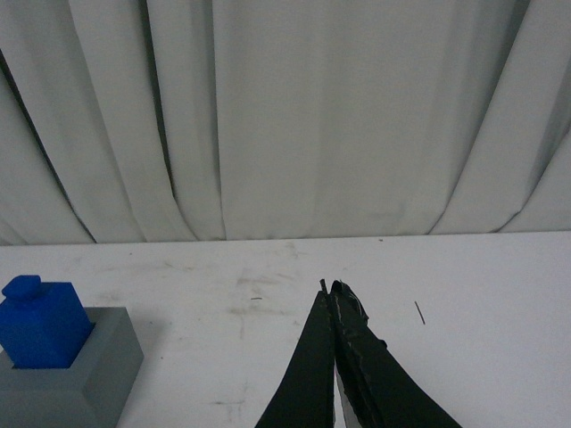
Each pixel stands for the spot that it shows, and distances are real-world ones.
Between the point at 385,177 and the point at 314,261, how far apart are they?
15.9 centimetres

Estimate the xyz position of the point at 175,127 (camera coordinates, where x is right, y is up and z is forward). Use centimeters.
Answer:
(-13.9, 11.4, 44.4)

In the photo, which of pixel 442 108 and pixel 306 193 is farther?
pixel 306 193

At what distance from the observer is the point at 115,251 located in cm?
55.5

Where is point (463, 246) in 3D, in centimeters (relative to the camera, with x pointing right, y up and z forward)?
(28.3, -4.5, 56.4)

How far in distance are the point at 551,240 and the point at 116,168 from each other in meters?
0.68

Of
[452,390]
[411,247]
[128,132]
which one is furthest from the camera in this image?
[411,247]

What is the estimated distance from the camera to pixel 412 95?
1.410 feet

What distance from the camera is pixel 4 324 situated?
266 millimetres

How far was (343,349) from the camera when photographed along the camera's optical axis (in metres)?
0.08

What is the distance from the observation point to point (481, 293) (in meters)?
0.48

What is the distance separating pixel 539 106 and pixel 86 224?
643mm

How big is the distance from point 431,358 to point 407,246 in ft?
0.68

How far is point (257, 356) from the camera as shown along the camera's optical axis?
39.3 cm

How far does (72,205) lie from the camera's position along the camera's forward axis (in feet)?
1.68

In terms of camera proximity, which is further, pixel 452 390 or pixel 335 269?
pixel 335 269

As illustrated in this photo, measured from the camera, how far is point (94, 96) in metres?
0.42

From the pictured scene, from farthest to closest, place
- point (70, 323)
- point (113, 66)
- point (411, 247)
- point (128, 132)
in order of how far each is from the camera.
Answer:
point (411, 247) → point (128, 132) → point (113, 66) → point (70, 323)

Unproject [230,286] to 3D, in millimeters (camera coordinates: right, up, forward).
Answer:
(-76, -94, 489)

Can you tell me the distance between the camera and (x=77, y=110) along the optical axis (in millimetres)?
424

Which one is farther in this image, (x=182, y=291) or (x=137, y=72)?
(x=182, y=291)

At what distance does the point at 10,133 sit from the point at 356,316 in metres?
0.51

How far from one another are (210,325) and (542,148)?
501 mm
